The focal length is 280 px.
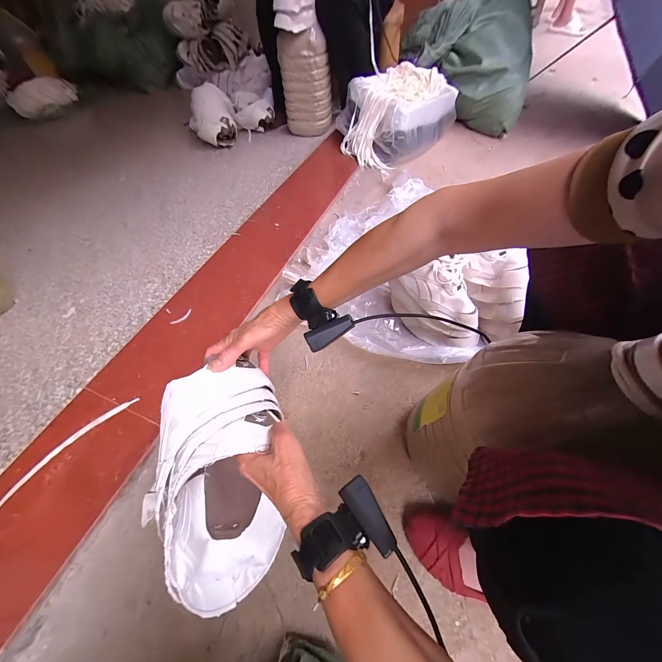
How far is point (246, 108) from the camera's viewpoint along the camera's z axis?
1.15 meters

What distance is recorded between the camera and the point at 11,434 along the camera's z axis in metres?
0.51

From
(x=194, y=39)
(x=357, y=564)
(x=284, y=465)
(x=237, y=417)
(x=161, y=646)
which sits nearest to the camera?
(x=357, y=564)

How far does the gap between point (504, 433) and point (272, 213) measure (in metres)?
0.82

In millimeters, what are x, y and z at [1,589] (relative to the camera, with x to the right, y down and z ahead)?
(-463, 363, 390)

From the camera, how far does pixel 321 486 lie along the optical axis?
0.49 metres

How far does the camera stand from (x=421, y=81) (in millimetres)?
1063

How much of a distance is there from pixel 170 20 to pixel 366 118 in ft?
4.09

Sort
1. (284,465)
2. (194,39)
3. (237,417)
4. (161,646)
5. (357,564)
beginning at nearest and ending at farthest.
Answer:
(357,564), (284,465), (237,417), (161,646), (194,39)

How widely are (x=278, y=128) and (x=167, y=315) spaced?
3.158 feet

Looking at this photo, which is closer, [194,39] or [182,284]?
[182,284]

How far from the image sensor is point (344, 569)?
23.5 centimetres

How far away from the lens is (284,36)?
0.87 metres

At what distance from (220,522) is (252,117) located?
1.34 m

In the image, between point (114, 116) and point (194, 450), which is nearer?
point (194, 450)

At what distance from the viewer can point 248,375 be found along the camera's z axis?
37.8cm

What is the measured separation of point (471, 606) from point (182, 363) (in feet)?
2.13

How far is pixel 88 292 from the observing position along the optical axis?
2.332 feet

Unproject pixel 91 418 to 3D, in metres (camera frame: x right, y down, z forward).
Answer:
(-0.448, 0.163, 0.520)

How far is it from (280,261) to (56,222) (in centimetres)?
78.2

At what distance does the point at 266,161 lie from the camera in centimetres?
101.5

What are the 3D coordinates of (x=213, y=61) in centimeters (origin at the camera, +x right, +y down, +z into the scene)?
(-61.8, -141.5, 146.1)

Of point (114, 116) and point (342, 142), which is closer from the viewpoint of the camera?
point (342, 142)
